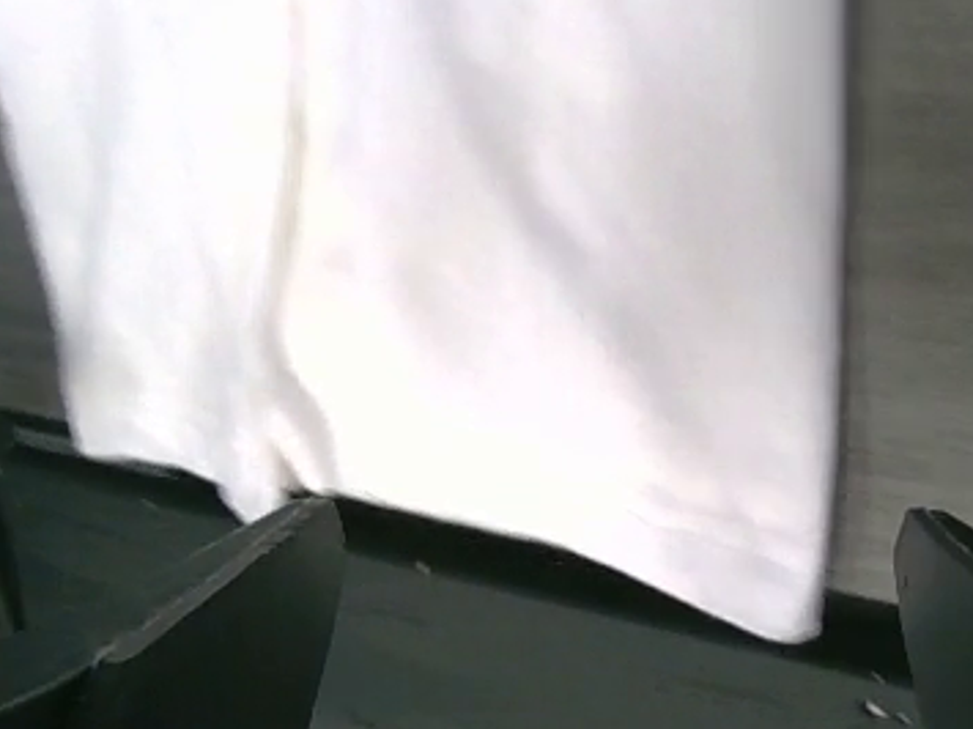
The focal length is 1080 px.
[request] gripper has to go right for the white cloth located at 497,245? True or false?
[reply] false
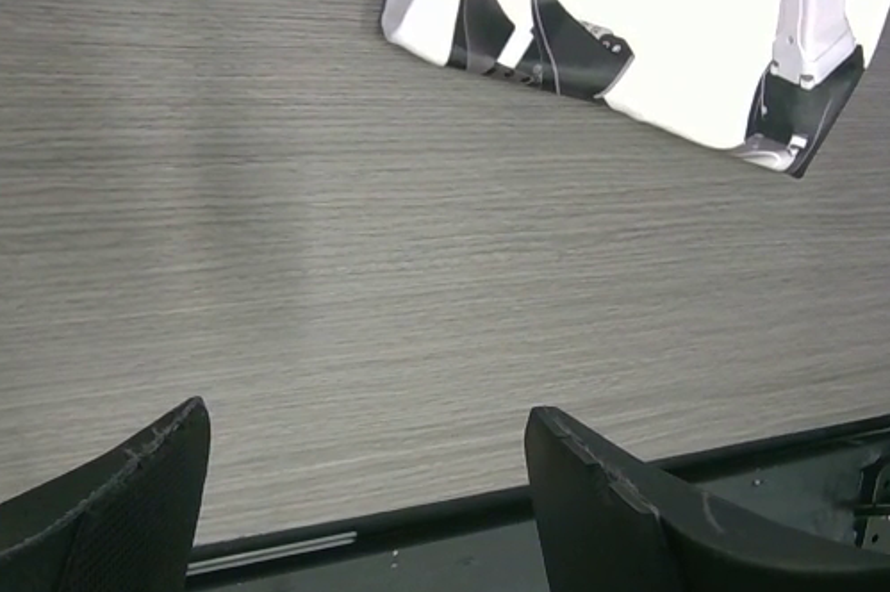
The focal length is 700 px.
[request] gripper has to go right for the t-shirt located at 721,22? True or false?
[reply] true
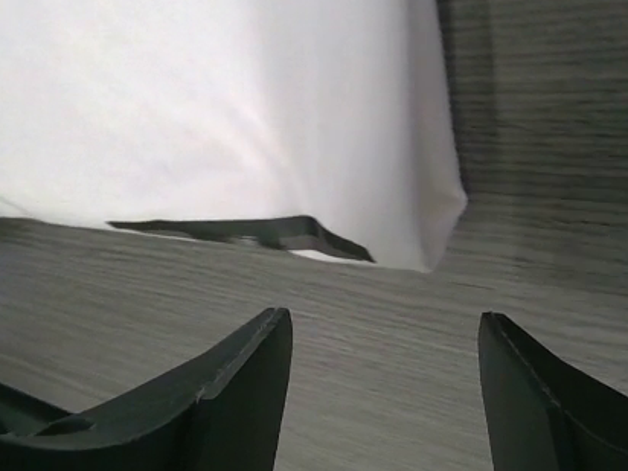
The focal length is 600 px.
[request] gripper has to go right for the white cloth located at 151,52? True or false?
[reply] false
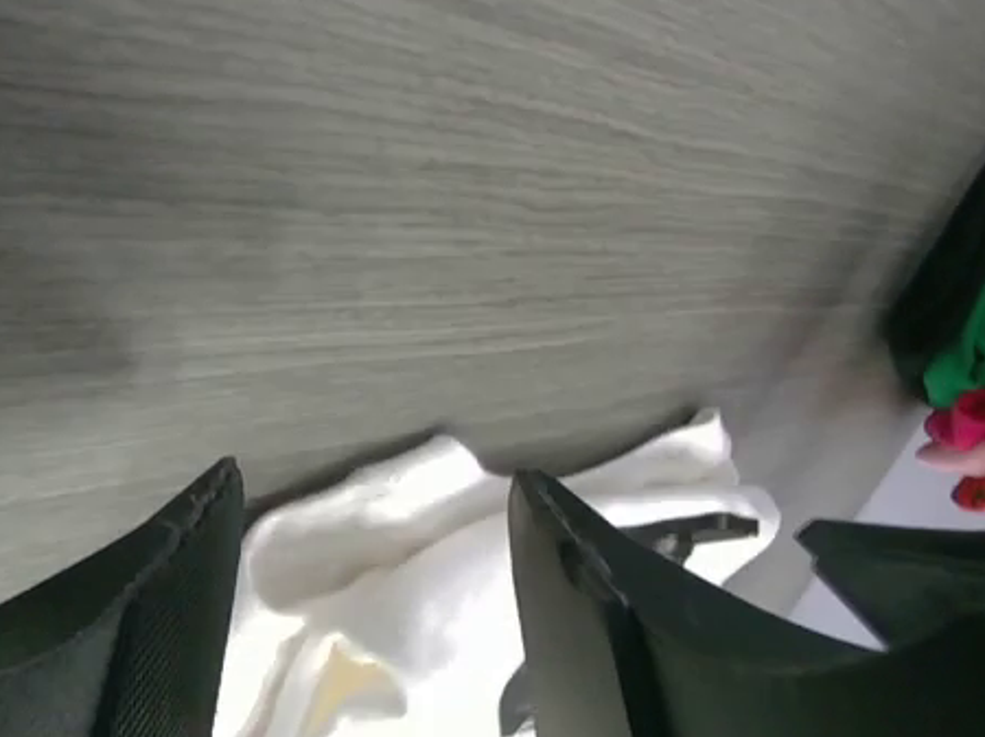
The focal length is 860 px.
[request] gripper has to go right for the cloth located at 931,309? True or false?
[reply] true
